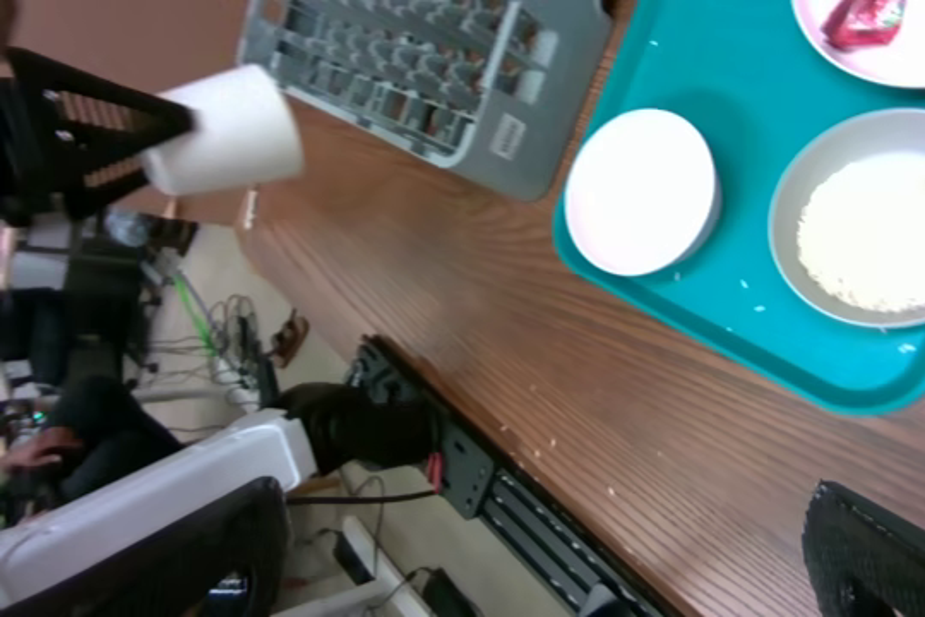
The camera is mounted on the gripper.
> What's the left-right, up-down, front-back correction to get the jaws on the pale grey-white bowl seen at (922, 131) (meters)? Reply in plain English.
To touch the pale grey-white bowl, the robot must shift its gripper 0.209 metres right, 0.033 metres up and 0.249 metres forward.
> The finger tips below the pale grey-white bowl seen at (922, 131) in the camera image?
Yes.
